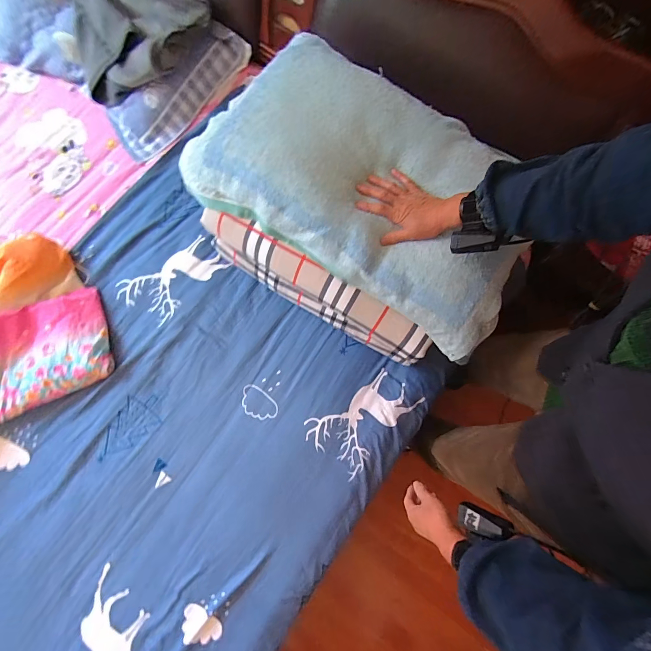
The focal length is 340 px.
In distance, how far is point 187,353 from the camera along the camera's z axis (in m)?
0.86

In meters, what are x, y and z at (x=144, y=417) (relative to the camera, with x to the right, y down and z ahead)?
(-0.448, 0.228, 0.830)

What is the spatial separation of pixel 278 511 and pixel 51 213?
101.5 cm

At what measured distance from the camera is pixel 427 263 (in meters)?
0.61

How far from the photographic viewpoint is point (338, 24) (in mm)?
894

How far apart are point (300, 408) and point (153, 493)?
39.7 cm

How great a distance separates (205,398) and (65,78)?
42.52 inches

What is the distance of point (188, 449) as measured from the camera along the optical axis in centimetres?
80.9

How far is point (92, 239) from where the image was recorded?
0.92 meters

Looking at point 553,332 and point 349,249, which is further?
point 553,332

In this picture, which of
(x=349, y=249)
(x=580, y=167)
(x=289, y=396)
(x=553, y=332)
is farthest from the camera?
(x=289, y=396)

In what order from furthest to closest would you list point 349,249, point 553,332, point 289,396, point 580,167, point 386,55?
point 386,55 > point 289,396 > point 553,332 > point 349,249 > point 580,167

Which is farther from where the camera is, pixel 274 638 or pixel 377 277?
pixel 274 638

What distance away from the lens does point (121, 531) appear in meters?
0.78

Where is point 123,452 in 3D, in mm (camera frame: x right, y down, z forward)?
(-489, 308, 813)

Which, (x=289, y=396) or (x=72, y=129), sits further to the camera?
(x=72, y=129)

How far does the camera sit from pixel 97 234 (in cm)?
91.9

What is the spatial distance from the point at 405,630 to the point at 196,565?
3.142 ft

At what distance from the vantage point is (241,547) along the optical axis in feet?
2.51

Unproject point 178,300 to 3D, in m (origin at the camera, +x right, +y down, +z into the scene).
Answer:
(-0.388, -0.065, 0.887)

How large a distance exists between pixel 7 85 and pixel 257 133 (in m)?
1.05

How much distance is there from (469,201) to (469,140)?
19.9cm

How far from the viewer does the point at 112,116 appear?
99.1 cm
